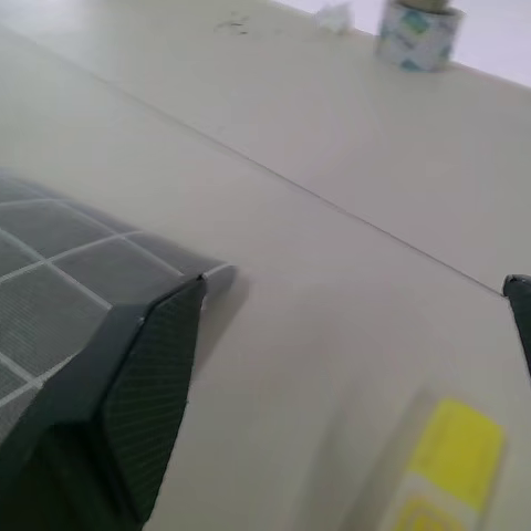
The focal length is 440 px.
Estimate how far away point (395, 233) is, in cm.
28.2
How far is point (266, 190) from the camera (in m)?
0.302
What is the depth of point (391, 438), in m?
0.168
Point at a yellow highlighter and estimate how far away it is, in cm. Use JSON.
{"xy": [453, 466], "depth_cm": 15.7}
